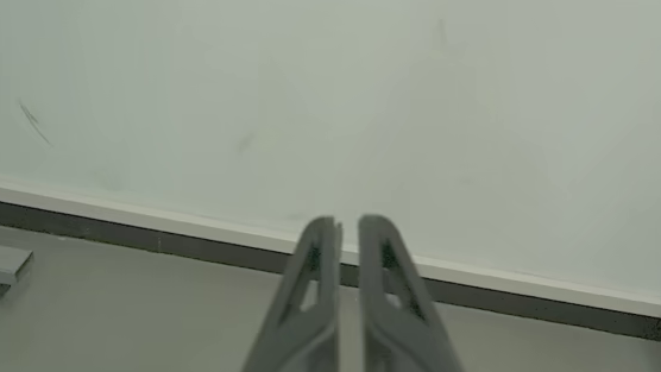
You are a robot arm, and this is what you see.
Question: Depth of the spot at x=546, y=118 from the viewer? No need to be exact. Reply in plain English.
Answer: Measured from the camera, the spot at x=546, y=118 is 658 mm away.

Question: How much distance lies between the spot at x=546, y=118 and the spot at x=177, y=225, point to point? No need to be exact. Reply in plain English.
Answer: The 3D distance between the spot at x=546, y=118 and the spot at x=177, y=225 comes to 484 mm.

Question: Distance, the spot at x=529, y=174 to the spot at x=490, y=189? No need to be exact. Reply in plain English.
Answer: The spot at x=529, y=174 and the spot at x=490, y=189 sit about 50 mm from each other.

